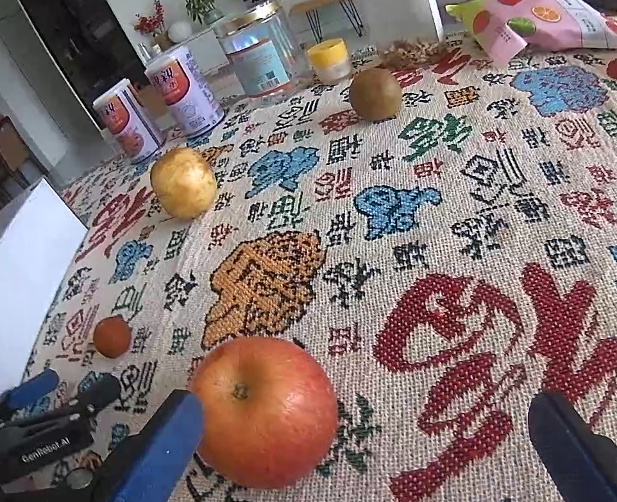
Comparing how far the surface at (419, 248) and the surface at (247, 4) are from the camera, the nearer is the surface at (419, 248).
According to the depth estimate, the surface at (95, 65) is 2.74 m from the camera.
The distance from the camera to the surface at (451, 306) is 0.19 m.
